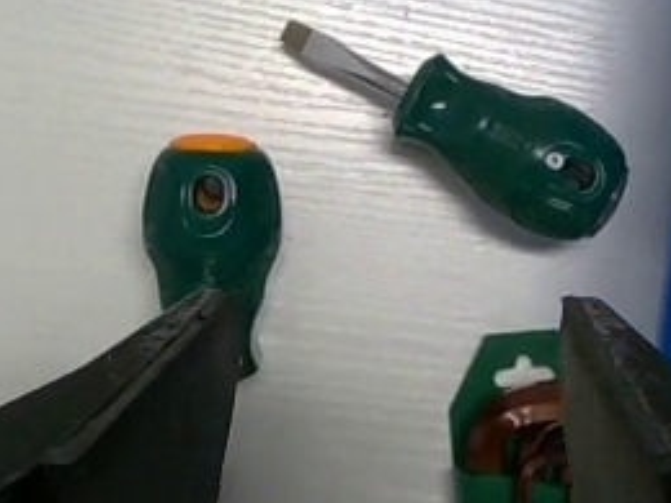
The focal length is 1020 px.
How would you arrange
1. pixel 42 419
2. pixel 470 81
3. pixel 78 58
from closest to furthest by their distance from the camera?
pixel 42 419 → pixel 470 81 → pixel 78 58

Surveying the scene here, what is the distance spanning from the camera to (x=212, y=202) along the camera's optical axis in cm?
24.7

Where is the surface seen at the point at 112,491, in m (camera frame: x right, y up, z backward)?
(-0.020, -0.022, -0.096)

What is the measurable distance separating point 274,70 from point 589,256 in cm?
10.0

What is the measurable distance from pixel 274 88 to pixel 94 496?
0.193m

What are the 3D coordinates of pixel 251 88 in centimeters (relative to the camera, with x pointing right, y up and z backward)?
(-2.2, 4.4, -27.4)

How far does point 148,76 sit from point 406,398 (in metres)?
0.111

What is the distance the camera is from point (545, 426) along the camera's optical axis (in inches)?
10.46

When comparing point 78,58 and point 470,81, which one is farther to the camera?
point 78,58

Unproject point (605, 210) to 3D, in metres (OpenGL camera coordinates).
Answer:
(0.068, 0.010, -0.248)

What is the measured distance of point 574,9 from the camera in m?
0.275

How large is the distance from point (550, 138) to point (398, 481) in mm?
102

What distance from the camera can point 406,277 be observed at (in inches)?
10.85

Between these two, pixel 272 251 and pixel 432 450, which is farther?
pixel 432 450

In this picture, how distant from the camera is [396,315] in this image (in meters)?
0.276

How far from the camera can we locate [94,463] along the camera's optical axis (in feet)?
0.300

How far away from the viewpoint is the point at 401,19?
274mm

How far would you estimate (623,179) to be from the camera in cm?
24.9

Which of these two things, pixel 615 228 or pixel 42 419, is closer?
pixel 42 419

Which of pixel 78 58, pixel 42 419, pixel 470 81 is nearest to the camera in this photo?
pixel 42 419

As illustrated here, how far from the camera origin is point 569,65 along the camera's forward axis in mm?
275

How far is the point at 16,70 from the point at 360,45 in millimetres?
91

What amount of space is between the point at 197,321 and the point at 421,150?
0.152 meters
